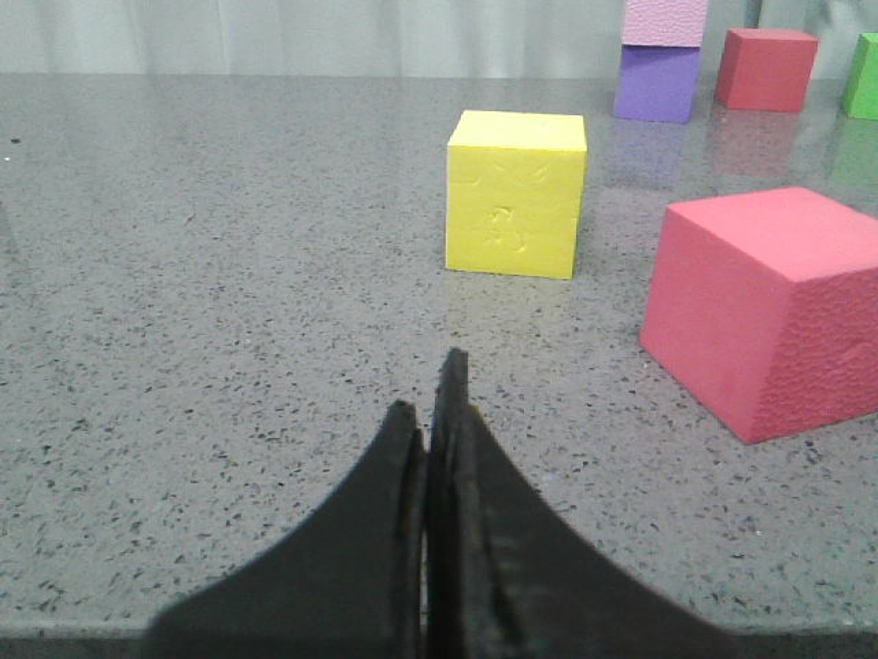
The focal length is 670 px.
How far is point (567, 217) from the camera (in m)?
0.299
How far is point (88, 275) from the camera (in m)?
0.314
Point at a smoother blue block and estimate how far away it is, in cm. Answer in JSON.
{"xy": [656, 74], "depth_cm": 54.5}
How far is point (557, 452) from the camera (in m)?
0.212
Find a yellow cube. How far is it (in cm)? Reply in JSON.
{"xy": [516, 164], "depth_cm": 29.1}
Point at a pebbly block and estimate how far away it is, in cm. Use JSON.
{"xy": [760, 319], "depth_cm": 20.3}
